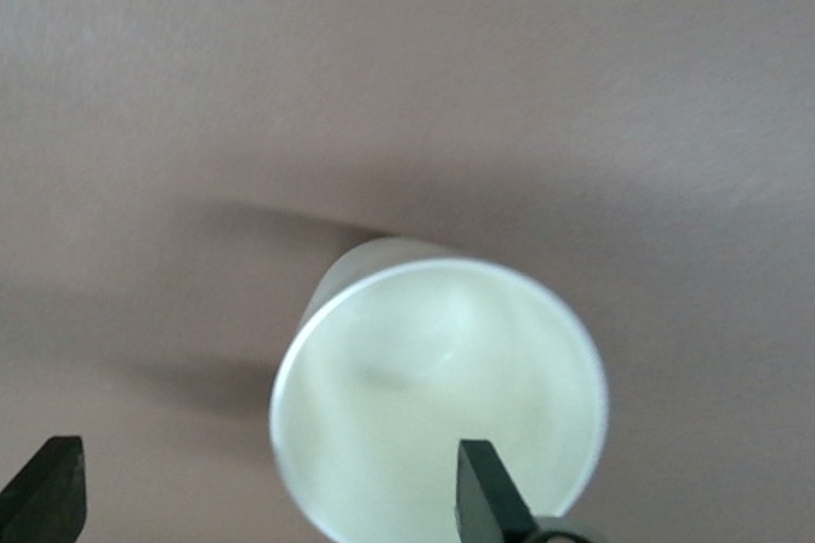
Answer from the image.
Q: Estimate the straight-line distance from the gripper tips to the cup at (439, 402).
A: ~2.9in.
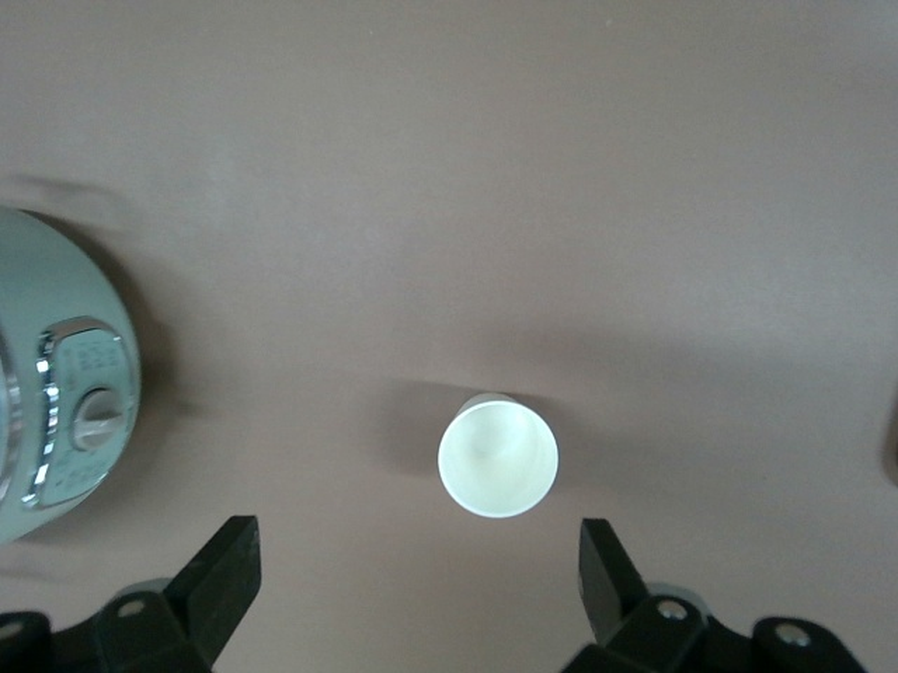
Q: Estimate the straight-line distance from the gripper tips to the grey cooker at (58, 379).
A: ~10.8in.
